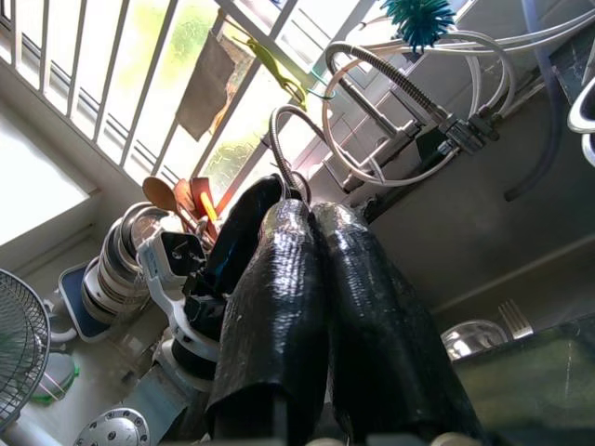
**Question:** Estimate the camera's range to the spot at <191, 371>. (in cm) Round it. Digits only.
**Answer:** 26

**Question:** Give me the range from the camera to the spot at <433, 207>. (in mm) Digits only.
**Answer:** 607

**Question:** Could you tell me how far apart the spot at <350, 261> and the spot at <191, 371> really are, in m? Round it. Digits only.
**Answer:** 0.24

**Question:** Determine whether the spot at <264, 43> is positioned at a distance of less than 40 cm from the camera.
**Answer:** no

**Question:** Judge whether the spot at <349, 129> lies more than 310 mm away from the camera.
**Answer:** yes

